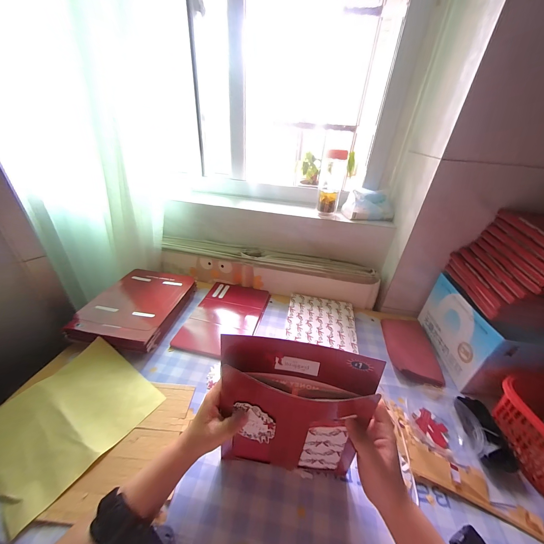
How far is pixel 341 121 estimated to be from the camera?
3.135 feet

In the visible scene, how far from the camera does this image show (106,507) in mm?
270

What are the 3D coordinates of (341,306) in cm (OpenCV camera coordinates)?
(20.2, 10.0, 67.7)

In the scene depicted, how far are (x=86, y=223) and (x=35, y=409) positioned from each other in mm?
583

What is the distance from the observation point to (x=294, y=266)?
2.275ft

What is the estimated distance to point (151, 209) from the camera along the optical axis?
2.176ft

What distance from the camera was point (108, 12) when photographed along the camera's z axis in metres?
0.454

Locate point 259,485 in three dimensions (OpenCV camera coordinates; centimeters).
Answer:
(-1.9, 31.5, 34.3)

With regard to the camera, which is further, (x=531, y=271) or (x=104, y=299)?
(x=104, y=299)

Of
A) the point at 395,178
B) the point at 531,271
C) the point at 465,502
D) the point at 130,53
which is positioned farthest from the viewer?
the point at 395,178

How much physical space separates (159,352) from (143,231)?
1.213 ft

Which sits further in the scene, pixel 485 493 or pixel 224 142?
pixel 224 142

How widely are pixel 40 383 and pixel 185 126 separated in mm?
748

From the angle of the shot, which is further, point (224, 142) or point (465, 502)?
point (224, 142)

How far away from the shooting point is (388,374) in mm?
518

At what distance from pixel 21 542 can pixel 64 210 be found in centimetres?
78.8

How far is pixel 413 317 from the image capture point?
2.257 feet

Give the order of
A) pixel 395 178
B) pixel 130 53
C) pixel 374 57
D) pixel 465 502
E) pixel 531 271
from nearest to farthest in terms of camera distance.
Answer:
pixel 465 502, pixel 531 271, pixel 130 53, pixel 395 178, pixel 374 57

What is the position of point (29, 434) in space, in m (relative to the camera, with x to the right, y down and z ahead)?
(-0.389, 0.260, 0.373)

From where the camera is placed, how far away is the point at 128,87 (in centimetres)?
54.4

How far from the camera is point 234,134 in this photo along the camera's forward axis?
81.1 centimetres

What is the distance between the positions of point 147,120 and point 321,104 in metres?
0.664

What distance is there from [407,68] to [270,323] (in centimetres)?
74.1
